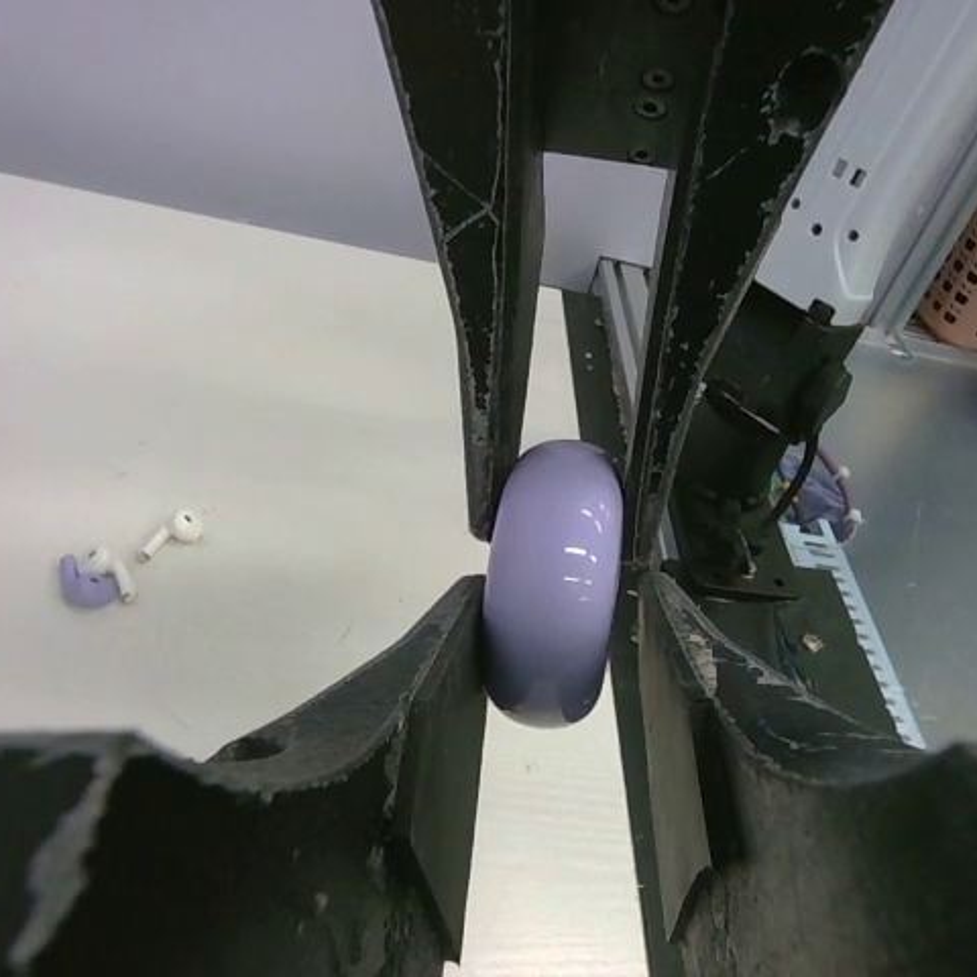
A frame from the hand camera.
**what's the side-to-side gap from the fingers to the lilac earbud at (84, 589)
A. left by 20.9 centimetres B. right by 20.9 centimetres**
A. left by 20.9 centimetres

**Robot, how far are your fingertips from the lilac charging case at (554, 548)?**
3.1 centimetres.

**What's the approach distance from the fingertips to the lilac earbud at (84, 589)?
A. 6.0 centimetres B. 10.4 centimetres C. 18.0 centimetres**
B. 10.4 centimetres

